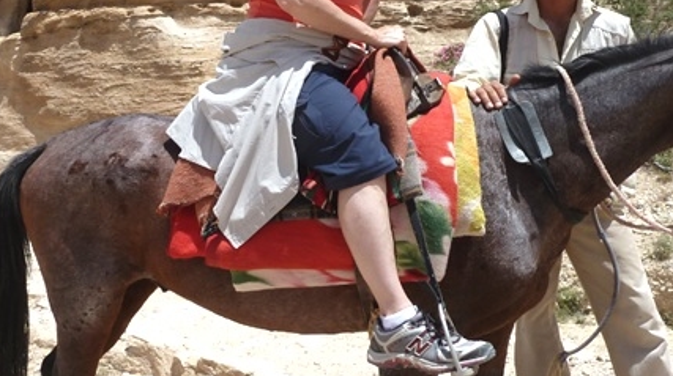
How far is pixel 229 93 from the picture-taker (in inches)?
113

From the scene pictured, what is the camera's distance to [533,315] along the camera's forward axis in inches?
145

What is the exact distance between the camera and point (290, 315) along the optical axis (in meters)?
3.02

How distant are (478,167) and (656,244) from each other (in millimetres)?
4467

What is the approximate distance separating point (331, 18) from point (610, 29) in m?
1.48

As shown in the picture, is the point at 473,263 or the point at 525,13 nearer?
the point at 473,263

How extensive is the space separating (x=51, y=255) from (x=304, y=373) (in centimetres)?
223

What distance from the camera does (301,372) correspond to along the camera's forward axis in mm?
5213

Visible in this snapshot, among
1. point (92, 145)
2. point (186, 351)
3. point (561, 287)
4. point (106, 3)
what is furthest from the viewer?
point (106, 3)

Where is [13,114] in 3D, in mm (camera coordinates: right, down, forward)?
(-4456, -1025, 11843)

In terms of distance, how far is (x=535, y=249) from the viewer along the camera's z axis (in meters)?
2.86

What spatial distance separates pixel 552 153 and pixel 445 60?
6665mm

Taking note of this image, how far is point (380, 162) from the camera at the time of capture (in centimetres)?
258

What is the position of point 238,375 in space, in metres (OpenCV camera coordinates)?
(-0.53, 1.01, 4.78)

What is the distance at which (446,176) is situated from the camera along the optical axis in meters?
2.71

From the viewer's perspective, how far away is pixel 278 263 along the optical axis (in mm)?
2792

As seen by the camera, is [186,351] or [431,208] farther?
[186,351]

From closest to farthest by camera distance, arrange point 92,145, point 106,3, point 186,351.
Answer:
1. point 92,145
2. point 186,351
3. point 106,3

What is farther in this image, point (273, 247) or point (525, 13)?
point (525, 13)

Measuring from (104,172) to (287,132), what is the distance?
912 millimetres

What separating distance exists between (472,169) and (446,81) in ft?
1.21

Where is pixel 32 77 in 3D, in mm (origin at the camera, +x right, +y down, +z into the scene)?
(-4115, -1494, 11580)

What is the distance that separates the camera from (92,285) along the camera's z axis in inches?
129
